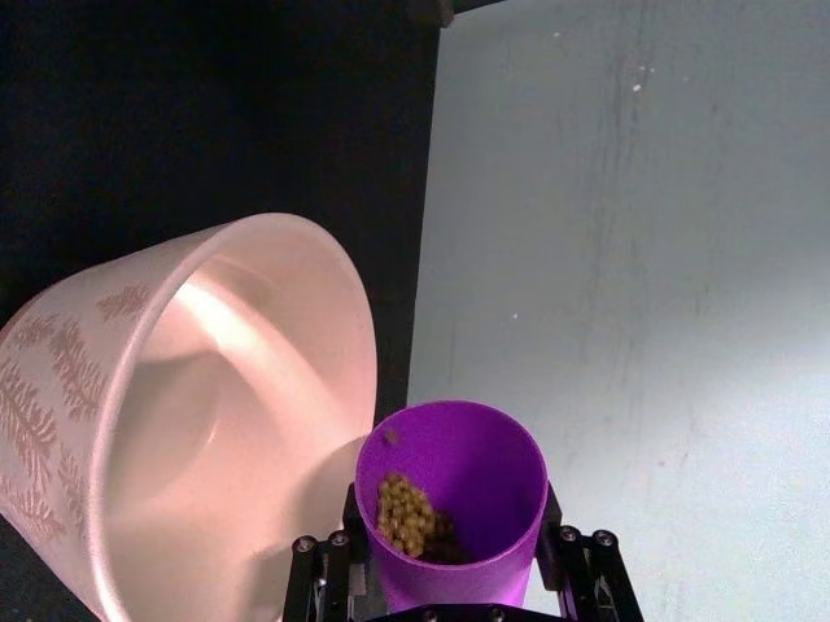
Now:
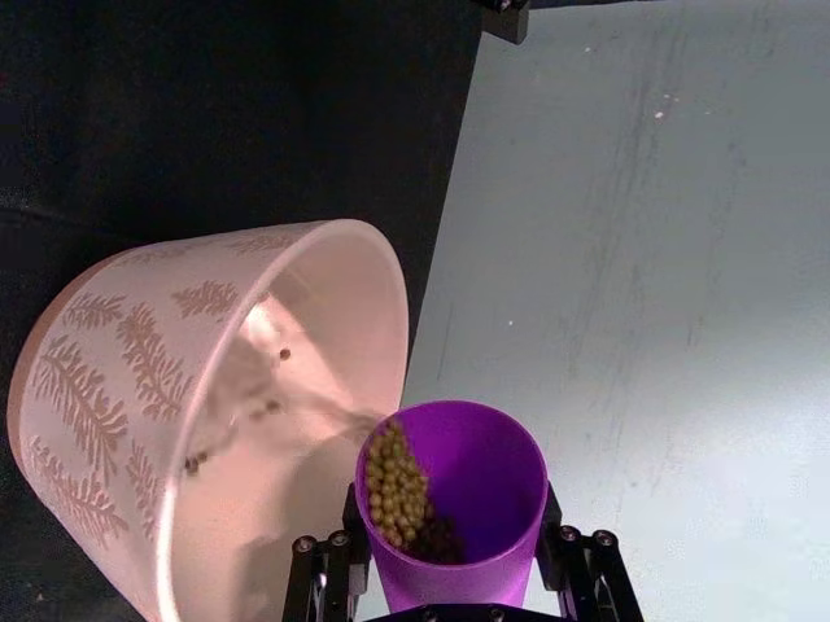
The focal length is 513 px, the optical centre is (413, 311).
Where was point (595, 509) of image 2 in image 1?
[623, 491]
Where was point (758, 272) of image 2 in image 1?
[759, 232]
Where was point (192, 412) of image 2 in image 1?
[108, 409]
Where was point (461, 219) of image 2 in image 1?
[453, 219]
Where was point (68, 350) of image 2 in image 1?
[10, 371]
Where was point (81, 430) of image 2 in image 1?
[21, 445]
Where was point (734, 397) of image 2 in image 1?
[752, 361]
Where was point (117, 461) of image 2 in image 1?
[50, 468]
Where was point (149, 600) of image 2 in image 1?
[97, 604]
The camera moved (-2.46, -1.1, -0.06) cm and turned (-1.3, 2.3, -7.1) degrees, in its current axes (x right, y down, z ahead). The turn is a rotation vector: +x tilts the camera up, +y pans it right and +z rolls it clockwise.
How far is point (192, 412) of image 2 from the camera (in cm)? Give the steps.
Match in image 1: (108, 409)
Lens distortion: small
Corrected for the turn = (108, 409) rotated by (1.3, -2.3, 7.1) degrees = (71, 359)
Parallax in x = 71 - 192 = -121 px
Pixels from centre = 71 - 413 = -342 px
Depth = (focal length · move right - pixels from centre · move ahead) / parallax = (513 · (-2.46) - (-342) · (-0.06)) / (-121) = (-1261.98 - 20.52) / (-121) = -1282.5 / (-121) = 10.6 cm
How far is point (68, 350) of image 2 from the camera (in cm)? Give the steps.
Match in image 1: (10, 371)
Lens distortion: small
Corrected for the turn = (10, 371) rotated by (1.3, -2.3, 7.1) degrees = (-28, 308)
Parallax in x = -28 - 68 = -96 px
Pixels from centre = -28 - 413 = -441 px
Depth = (focal length · move right - pixels from centre · move ahead) / parallax = (513 · (-2.46) - (-441) · (-0.06)) / (-96) = (-1261.98 - 26.46) / (-96) = -1288.44 / (-96) = 13.4 cm
